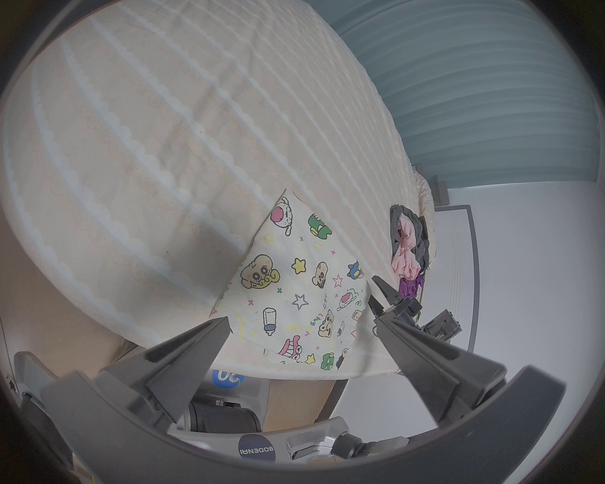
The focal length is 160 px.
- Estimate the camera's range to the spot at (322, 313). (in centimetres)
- 25.4 centimeters
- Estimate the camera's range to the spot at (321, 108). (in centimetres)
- 33.8 centimeters
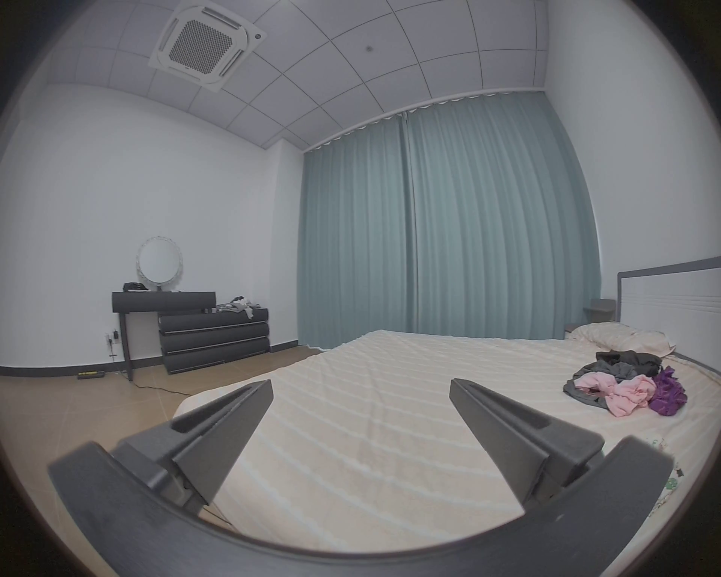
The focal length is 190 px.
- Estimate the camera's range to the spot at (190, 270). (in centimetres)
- 170.9 centimeters
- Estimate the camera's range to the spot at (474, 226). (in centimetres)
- 152.9 centimeters
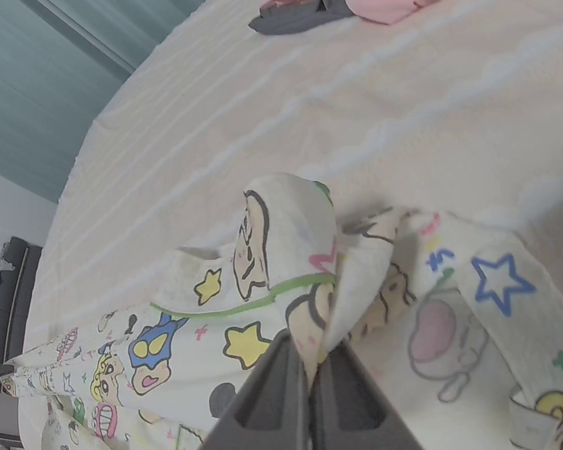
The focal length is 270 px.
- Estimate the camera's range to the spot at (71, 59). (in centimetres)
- 110.8 centimeters
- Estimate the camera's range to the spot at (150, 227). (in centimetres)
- 28.3 centimeters
